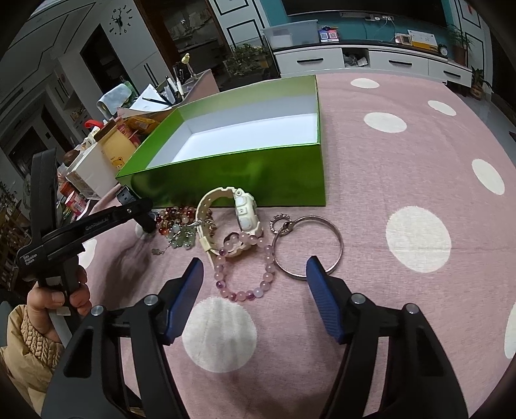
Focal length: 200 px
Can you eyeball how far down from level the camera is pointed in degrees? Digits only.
49
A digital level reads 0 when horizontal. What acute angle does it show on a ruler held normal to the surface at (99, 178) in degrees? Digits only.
1
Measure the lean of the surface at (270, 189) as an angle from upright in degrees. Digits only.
2
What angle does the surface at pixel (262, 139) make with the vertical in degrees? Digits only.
89
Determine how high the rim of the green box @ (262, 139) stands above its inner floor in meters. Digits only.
0.072
